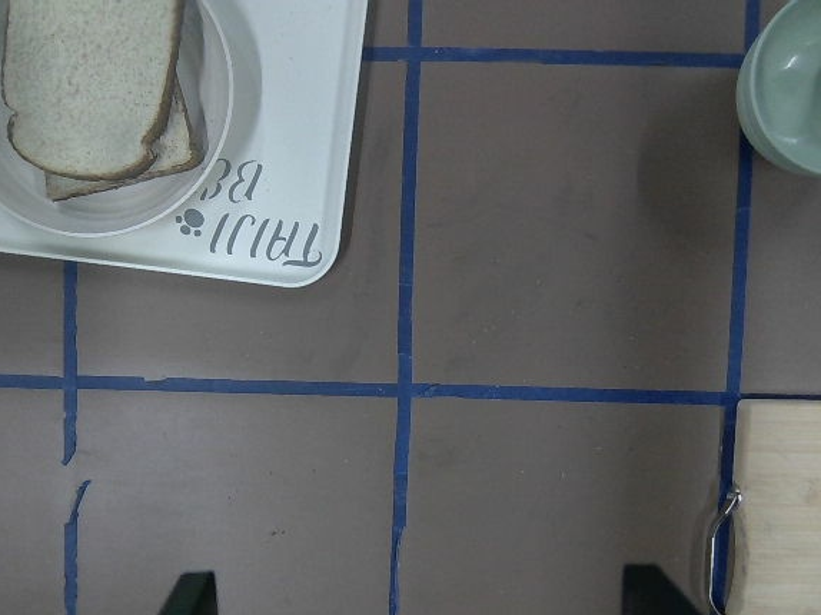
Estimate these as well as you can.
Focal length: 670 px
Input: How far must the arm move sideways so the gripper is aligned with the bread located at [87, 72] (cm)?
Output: Close to 19.4 centimetres to the left.
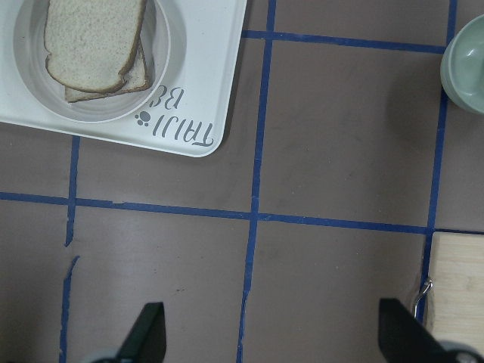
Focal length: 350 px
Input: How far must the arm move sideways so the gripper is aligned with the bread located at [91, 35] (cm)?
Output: Close to 19.5 centimetres to the left.
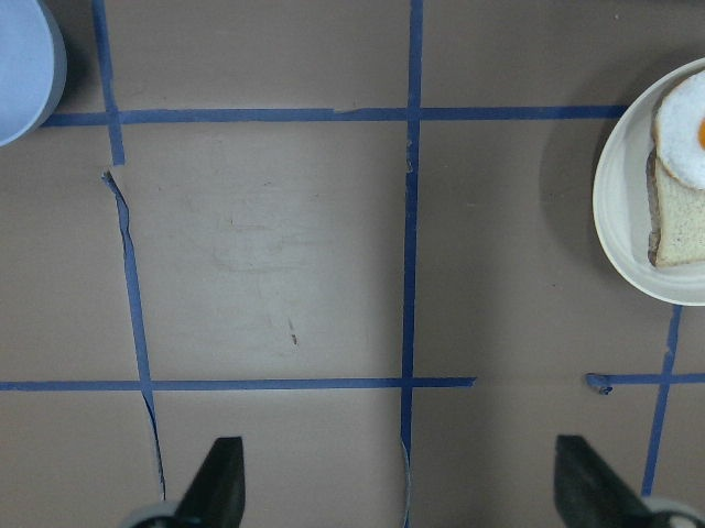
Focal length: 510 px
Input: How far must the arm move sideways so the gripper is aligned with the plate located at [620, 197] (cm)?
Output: Close to 20.1 centimetres to the right.
